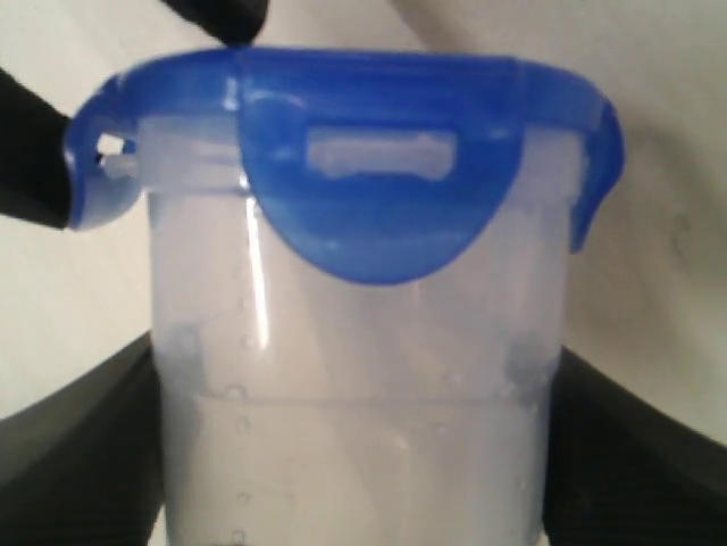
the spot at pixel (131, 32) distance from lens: 20.9 centimeters
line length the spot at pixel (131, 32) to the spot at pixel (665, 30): 17.6 centimeters
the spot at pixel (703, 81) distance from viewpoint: 12.8 centimeters
